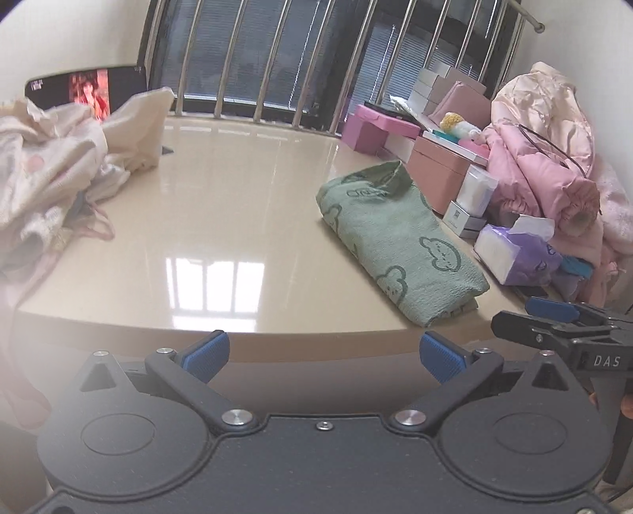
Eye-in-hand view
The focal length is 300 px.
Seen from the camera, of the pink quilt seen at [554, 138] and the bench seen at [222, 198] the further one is the pink quilt.
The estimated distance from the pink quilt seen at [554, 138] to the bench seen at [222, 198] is 0.758 meters.
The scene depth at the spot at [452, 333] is 0.297 meters.
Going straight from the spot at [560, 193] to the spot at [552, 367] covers 0.454 meters.
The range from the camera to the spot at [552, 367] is 0.066 meters.
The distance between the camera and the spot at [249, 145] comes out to 0.627 meters.
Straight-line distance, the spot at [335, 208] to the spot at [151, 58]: 0.826 meters.
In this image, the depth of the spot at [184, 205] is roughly 0.347 meters.
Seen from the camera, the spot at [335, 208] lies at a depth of 0.360 meters.
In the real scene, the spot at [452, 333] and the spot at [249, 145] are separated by 0.570 meters, point to point.
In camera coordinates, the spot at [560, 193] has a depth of 0.359 meters.
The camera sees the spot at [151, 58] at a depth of 0.629 meters.
